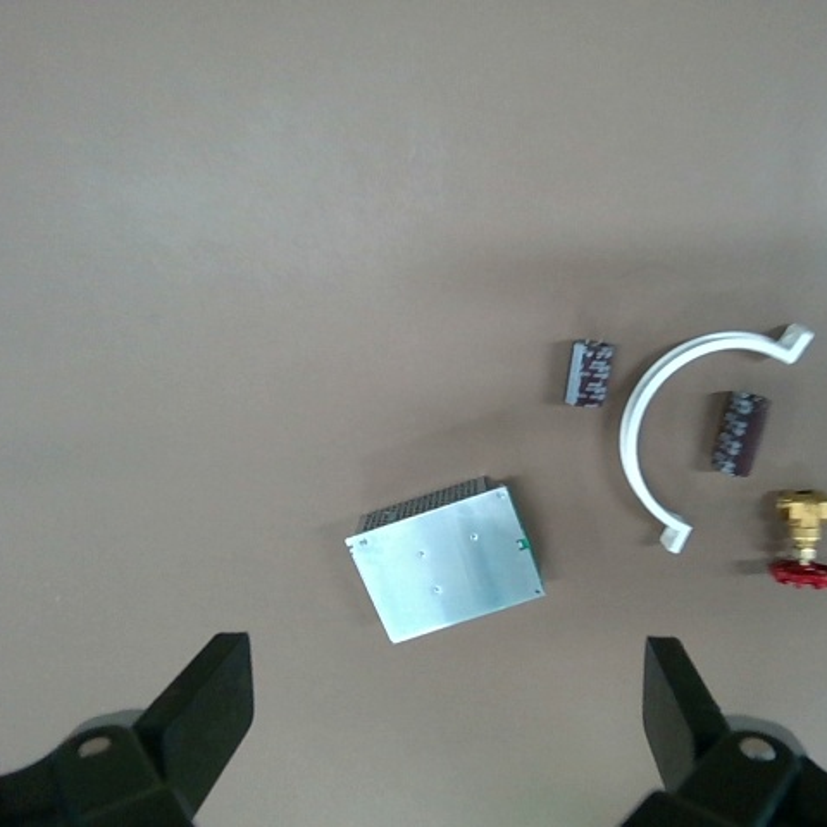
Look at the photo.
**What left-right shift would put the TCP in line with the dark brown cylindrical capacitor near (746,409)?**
Right 8.0 in.

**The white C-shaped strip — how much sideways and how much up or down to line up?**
Right 9.0 in, then up 3.4 in.

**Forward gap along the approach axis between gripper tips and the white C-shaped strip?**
Approx. 13.3 in.

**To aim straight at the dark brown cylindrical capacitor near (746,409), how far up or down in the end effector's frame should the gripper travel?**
Up 1.6 in.

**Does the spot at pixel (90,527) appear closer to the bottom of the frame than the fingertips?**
No.

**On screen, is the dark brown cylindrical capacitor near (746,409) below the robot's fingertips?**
No.

